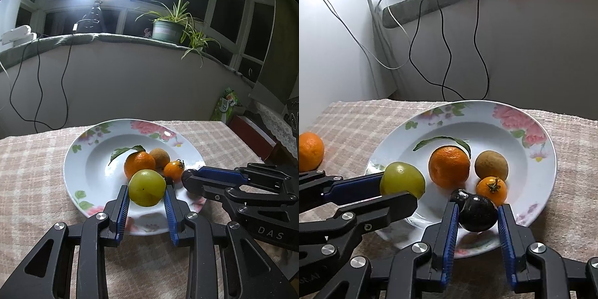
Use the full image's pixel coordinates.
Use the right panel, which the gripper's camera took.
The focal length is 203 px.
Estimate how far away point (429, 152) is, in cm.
21.5
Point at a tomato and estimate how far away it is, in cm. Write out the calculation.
Pixel: (491, 190)
Opposite edges: (480, 181), (506, 197)
Size in the image = sqrt((506 - 480)^2 + (197 - 181)^2) = 31 px
True size: about 2.3 cm
Depth = focal length * true size / size in the image = 203 * 2.3 / 31 = 15.1 cm
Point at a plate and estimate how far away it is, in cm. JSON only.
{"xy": [543, 160], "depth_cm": 15.8}
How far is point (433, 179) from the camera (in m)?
0.170
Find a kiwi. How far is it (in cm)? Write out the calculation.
Pixel: (491, 164)
Opposite edges: (474, 163), (508, 166)
Size in the image = sqrt((508 - 474)^2 + (166 - 163)^2) = 34 px
True size: about 2.8 cm
Depth = focal length * true size / size in the image = 203 * 2.8 / 34 = 16.7 cm
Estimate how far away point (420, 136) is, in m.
0.220
